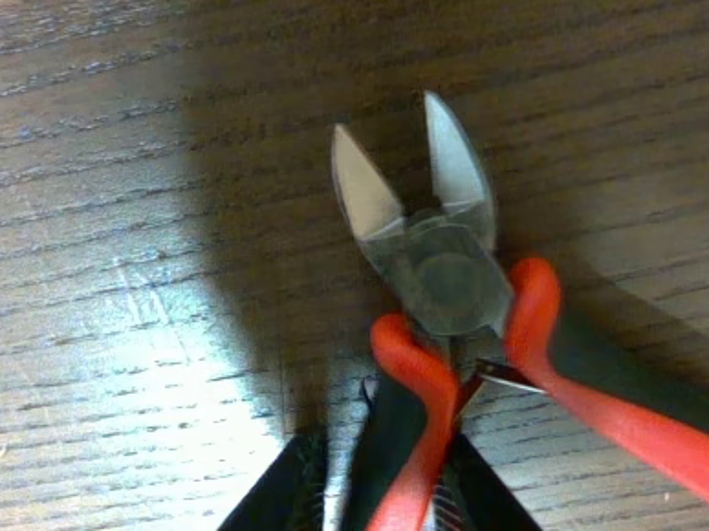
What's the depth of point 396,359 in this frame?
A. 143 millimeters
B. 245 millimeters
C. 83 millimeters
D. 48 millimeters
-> C
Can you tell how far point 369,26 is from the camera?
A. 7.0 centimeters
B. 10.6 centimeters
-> A
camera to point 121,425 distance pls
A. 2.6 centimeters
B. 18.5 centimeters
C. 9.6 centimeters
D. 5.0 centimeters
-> C
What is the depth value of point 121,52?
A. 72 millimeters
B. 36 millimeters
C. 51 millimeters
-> A
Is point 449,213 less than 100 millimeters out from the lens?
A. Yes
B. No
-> A
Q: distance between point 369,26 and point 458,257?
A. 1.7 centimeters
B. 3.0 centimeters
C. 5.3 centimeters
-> B
